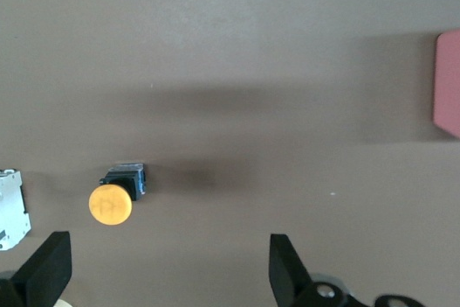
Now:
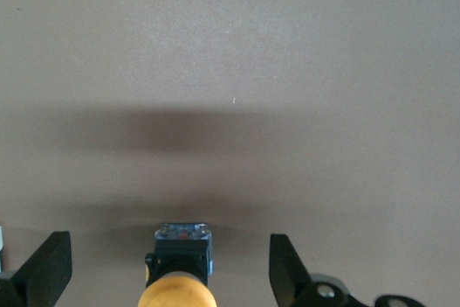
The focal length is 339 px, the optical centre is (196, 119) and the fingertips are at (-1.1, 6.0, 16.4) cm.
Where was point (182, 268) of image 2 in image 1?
[116, 183]
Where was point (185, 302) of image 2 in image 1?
[112, 196]
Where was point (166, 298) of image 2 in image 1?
[102, 194]
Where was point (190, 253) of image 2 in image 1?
[125, 177]
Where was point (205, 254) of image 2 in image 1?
[133, 178]
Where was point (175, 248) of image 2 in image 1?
[118, 176]
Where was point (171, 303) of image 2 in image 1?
[105, 197]
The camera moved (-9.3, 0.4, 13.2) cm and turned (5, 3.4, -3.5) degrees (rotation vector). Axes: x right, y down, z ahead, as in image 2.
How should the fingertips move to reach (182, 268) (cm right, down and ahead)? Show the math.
Match in image 1: (116, 183)
Lens distortion: small
Without the rotation = (116, 183) rotated by (-5, -3.4, 3.5) degrees = (88, 210)
Shift in x = 88 - 182 = -94 px
Pixels from centre = 88 - 196 = -108 px
Depth = (focal length * move right - pixels from centre * move ahead) / shift = (339 * (-9.3) - (-108) * 13.2) / (-94) = (-3152.7 - (-1425.6)) / (-94) = -1727.1 / (-94) = 18.4 cm
Right of the camera = (x - centre x) * depth / focal length = (182 - 196) * 18.4 / 339 = -0.8 cm
Down from the camera = (y - centre y) * depth / focal length = (268 - 119) * 18.4 / 339 = 8.1 cm
From the fingertips = (right, down, depth) - fingertips = (-0.8, 8.1, 18.4) - (-1.1, 6.0, 16.4) = (0.3, 2.1, 2.0) cm
Between the fingers? no
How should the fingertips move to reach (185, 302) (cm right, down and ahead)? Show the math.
Match in image 1: (112, 196)
Lens distortion: small
Without the rotation = (112, 196) rotated by (-5, -3.4, 3.5) degrees = (82, 223)
Shift in x = 82 - 185 = -103 px
Pixels from centre = 82 - 196 = -114 px
Depth = (focal length * move right - pixels from centre * move ahead) / shift = (339 * (-9.3) - (-114) * 13.2) / (-103) = (-3152.7 - (-1504.8)) / (-103) = -1647.9 / (-103) = 16.0 cm
Right of the camera = (x - centre x) * depth / focal length = (185 - 196) * 16.0 / 339 = -0.5 cm
Down from the camera = (y - centre y) * depth / focal length = (302 - 119) * 16.0 / 339 = 8.6 cm
From the fingertips = (right, down, depth) - fingertips = (-0.5, 8.6, 16.0) - (-1.1, 6.0, 16.4) = (0.6, 2.6, -0.4) cm
Between the fingers? no
